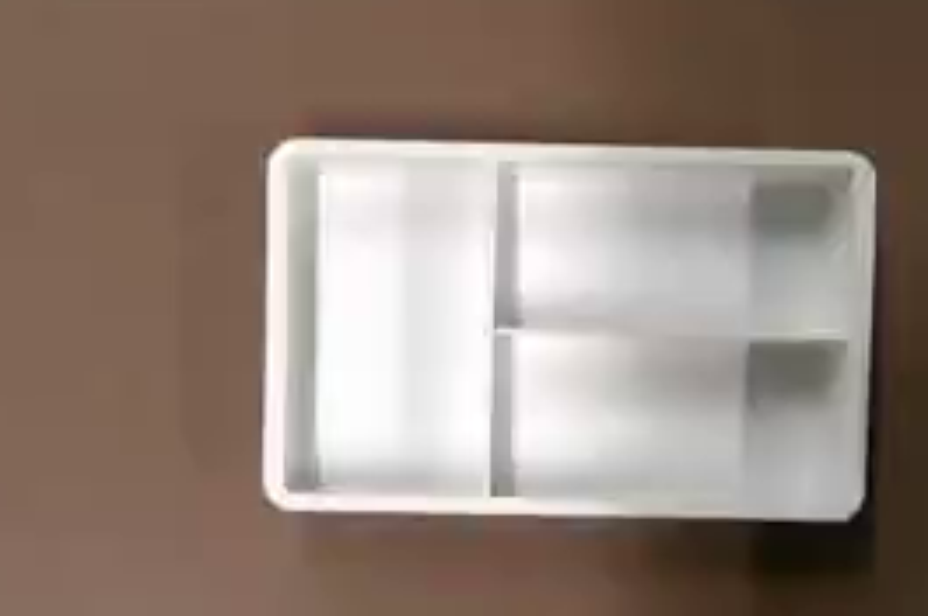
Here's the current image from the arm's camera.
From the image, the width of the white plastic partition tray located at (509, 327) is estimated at 0.146m.
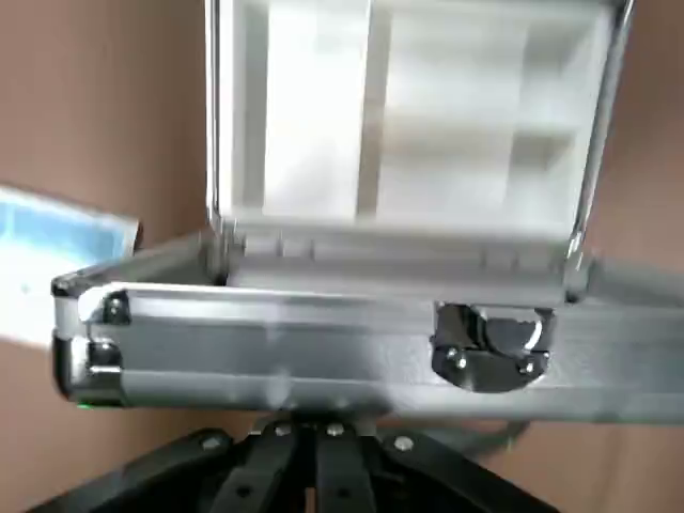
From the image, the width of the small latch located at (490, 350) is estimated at 0.029m.
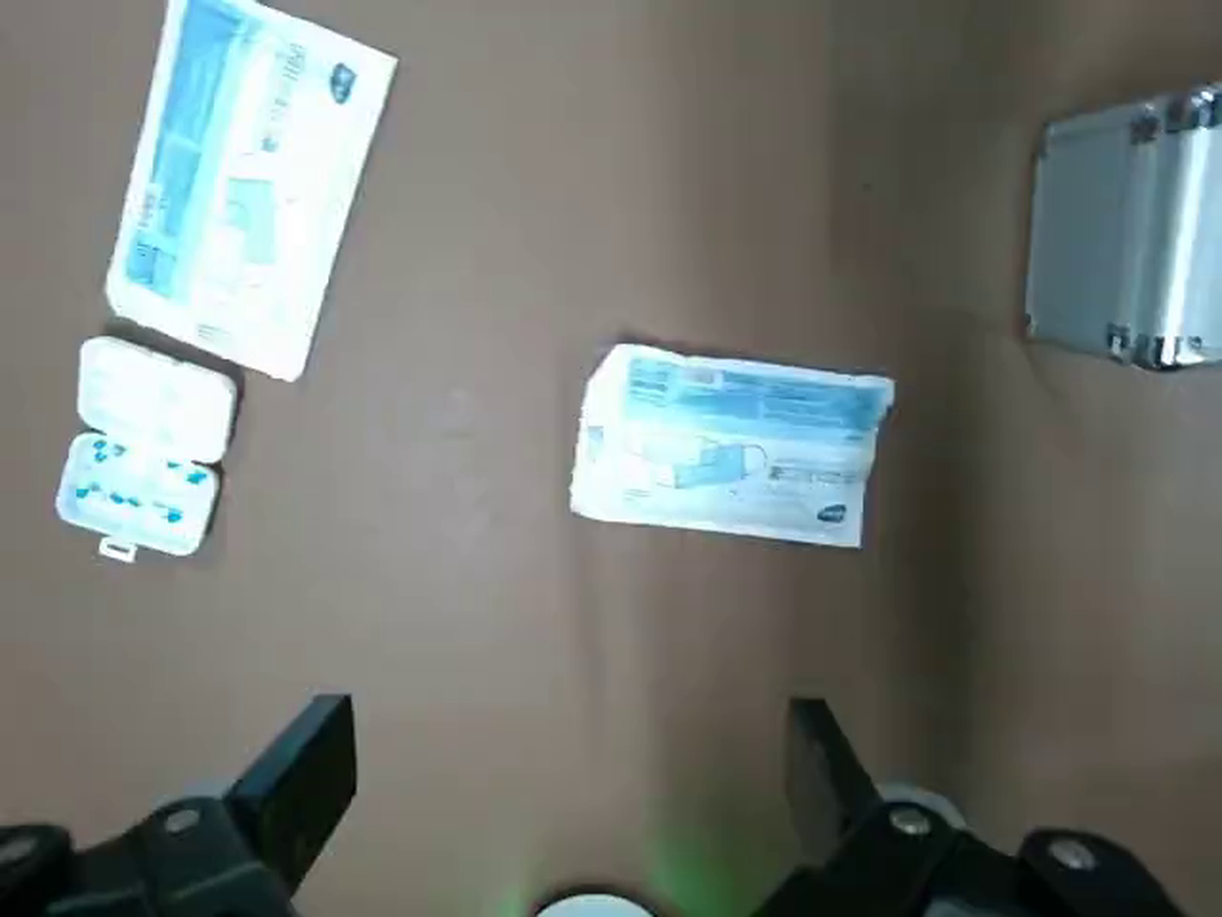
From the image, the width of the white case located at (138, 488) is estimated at 0.099m.
